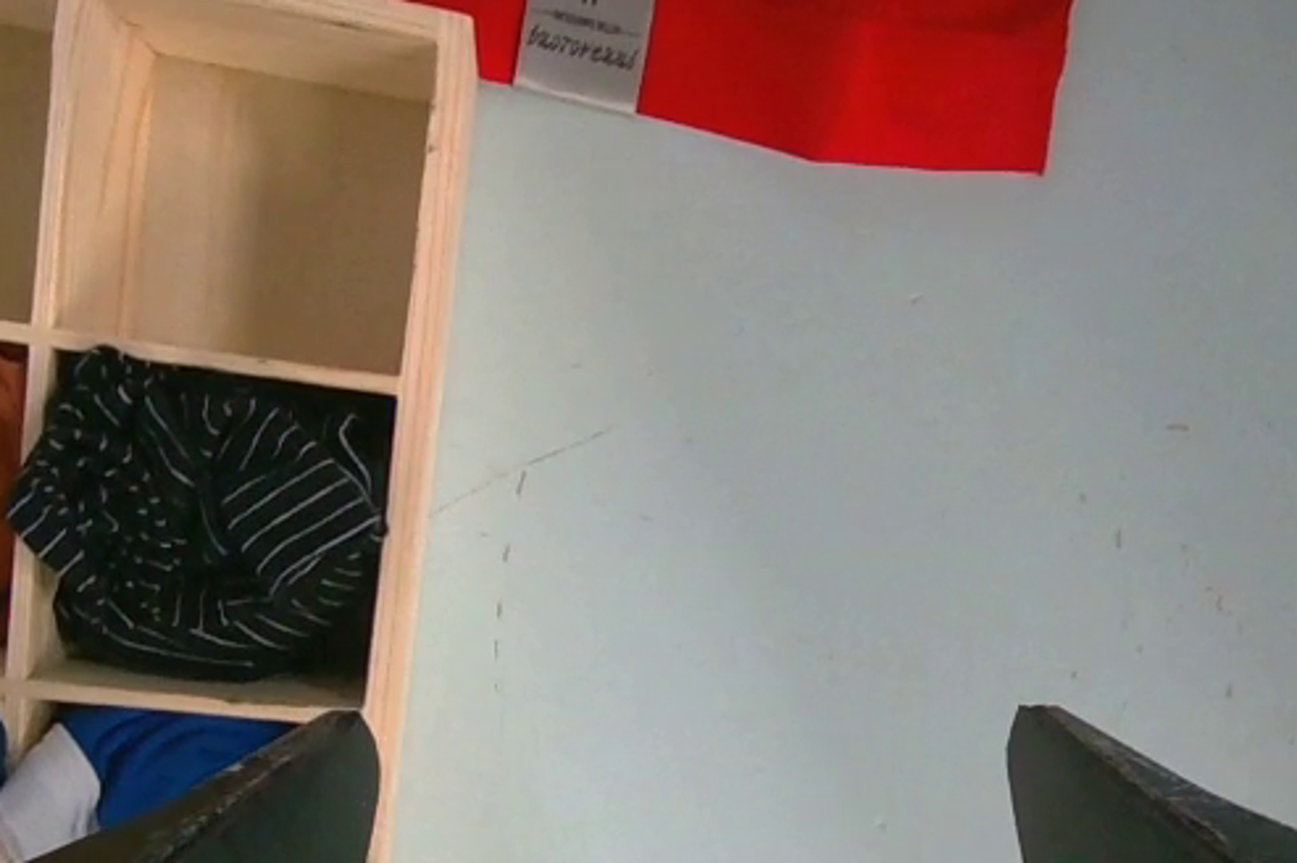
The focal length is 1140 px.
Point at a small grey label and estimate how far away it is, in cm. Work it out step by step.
Position in the image: (587, 24)
Opposite edges: (523, 21), (648, 41)
Size in the image = √((648 - 523)² + (41 - 21)²) = 127 px
Real size ≈ 3.2 cm
Distance = focal length × real size / size in the image = 1140 × 3.2 / 127 = 28.7 cm
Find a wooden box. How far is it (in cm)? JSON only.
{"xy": [61, 156], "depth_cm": 23.0}
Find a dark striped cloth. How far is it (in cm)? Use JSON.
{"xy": [201, 485], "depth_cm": 23.2}
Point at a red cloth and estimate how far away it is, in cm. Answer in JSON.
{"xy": [858, 61], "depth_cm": 28.3}
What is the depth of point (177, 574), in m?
0.243
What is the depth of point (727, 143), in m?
0.304
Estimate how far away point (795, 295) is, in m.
0.312
